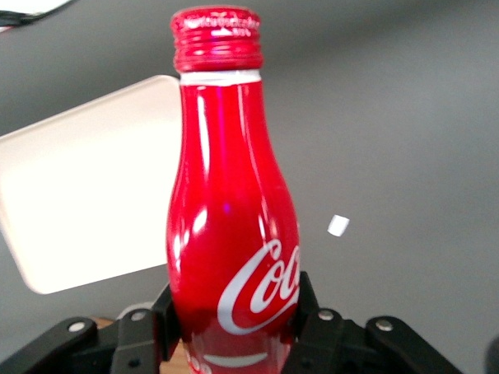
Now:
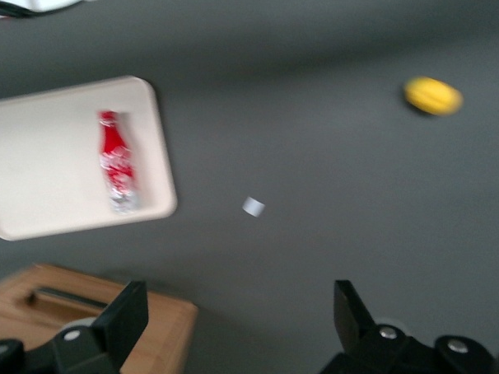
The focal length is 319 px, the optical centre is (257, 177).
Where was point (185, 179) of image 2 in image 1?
hidden
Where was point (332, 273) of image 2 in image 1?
[486, 315]
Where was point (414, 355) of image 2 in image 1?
on the gripper
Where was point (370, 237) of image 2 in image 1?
out of view
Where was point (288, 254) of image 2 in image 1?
[416, 292]
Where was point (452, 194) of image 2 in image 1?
out of view
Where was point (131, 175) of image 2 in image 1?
hidden
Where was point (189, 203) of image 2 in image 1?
hidden
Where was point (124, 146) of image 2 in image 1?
hidden
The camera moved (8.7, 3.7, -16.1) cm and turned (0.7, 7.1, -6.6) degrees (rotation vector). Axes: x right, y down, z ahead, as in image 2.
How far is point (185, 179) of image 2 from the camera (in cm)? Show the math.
Match in image 1: hidden, so can't triangulate
Depth by eye ≈ 61.0 cm
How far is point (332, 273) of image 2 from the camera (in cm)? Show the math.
Match in image 1: (486, 315)
Lens distortion: small
With the camera's turn undone = (486, 315) rotated by (-0.7, -7.1, 6.6) degrees = (416, 331)
Disparity in x = 416 - 332 = 84 px
Pixels from centre = 416 - 257 = 159 px
Depth = (focal length · move right - pixels from centre · move ahead) / disparity = (319 · 8.7 - 159 · (-16.1)) / 84 = (2775.3 - (-2559.9)) / 84 = 5335.2 / 84 = 63.5 cm
